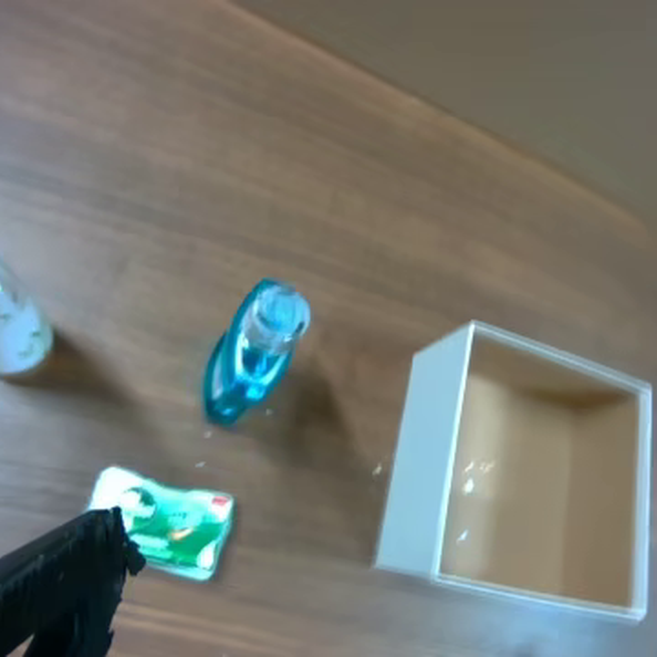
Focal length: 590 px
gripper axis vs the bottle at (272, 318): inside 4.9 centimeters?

No

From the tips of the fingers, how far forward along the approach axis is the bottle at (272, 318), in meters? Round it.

Roughly 0.21 meters

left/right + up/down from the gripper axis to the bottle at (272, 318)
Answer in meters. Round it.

Left by 0.07 meters; down by 0.06 meters

